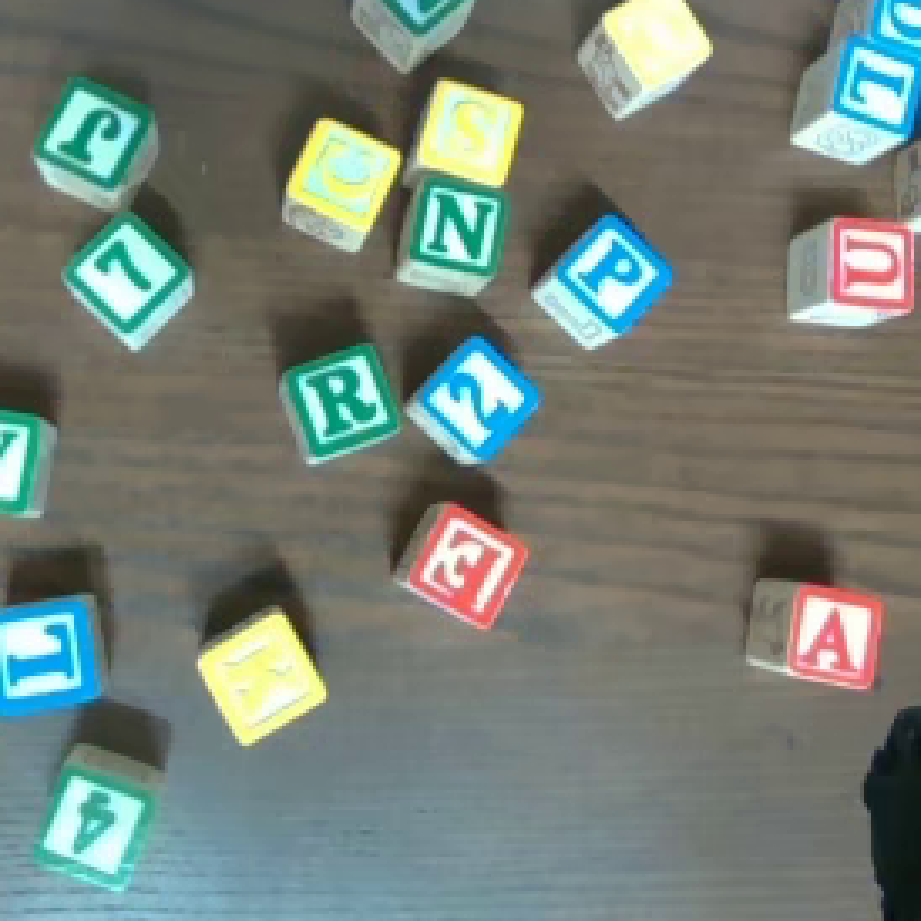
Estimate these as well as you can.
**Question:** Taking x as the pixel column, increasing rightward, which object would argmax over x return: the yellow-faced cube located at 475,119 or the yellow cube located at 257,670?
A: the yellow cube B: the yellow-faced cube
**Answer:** B

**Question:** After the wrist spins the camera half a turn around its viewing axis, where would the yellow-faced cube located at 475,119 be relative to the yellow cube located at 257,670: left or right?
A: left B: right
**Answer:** A

